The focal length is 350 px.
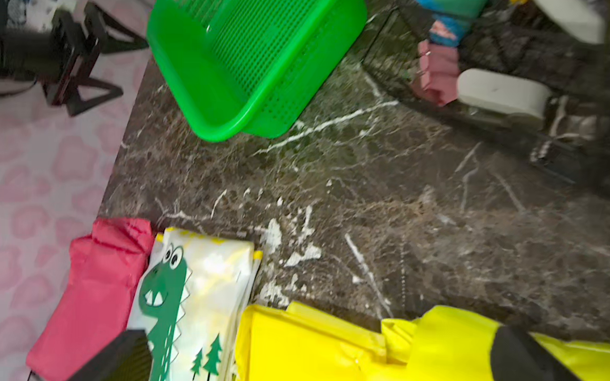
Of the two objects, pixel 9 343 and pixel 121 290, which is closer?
pixel 121 290

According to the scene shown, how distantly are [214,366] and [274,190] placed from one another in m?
0.184

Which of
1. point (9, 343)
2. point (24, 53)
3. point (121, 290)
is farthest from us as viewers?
point (9, 343)

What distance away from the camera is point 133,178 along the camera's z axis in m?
0.665

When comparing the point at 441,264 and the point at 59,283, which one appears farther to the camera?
the point at 59,283

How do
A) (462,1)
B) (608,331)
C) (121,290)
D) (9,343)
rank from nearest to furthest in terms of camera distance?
1. (608,331)
2. (462,1)
3. (121,290)
4. (9,343)

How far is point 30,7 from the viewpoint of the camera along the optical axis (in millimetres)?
426

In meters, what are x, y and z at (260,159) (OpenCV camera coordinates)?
(-0.058, -0.040, 0.467)

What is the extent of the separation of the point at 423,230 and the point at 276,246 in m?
0.172

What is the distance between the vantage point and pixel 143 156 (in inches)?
26.29

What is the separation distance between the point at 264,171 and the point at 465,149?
246 mm

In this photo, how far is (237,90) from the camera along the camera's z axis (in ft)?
1.742

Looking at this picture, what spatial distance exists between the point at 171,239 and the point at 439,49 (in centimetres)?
39.1

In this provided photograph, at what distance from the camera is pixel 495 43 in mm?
309

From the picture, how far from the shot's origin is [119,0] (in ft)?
2.472

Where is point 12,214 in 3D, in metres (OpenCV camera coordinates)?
(-0.527, 0.036, 0.658)

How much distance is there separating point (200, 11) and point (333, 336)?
53.4 centimetres

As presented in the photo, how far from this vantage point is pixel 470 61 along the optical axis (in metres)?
0.315

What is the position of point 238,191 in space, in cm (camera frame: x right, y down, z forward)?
(-8.8, -0.1, 48.0)

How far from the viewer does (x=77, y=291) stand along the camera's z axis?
595 mm

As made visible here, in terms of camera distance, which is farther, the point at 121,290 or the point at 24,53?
the point at 121,290

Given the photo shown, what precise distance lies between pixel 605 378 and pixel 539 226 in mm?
93

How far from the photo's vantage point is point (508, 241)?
27.5cm
